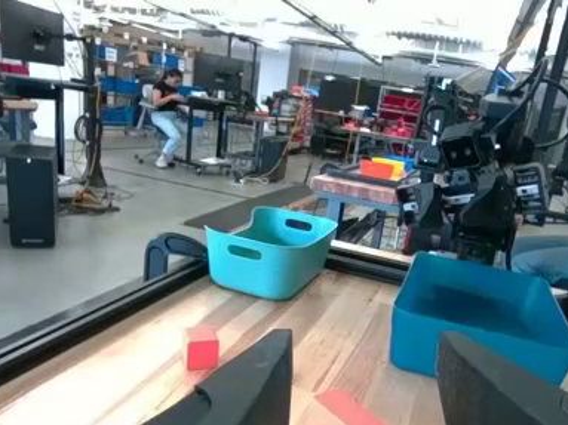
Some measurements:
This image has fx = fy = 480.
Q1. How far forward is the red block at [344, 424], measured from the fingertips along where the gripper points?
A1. About 197 millimeters.

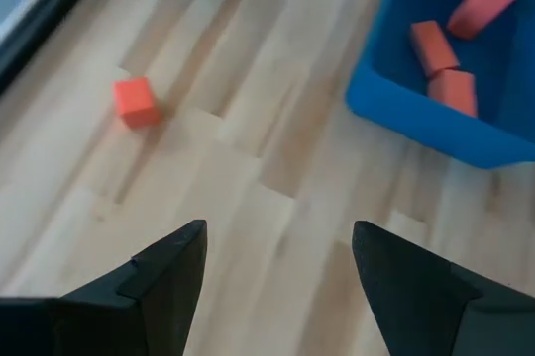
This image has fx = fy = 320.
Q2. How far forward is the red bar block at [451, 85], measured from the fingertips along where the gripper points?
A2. About 225 millimeters.

